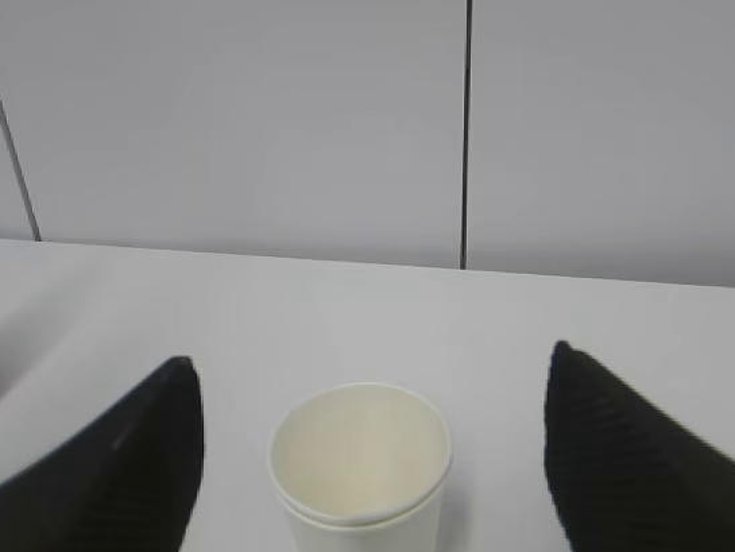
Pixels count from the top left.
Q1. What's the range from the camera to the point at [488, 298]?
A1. Approximately 0.505 m

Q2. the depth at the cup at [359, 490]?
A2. Approximately 0.299 m

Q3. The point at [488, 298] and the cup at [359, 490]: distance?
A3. Approximately 0.240 m

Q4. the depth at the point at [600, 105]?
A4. Approximately 0.478 m

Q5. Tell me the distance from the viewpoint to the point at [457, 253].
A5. Approximately 0.558 m

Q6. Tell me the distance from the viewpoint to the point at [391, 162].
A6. Approximately 0.531 m

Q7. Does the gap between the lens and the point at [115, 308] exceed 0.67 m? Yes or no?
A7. No

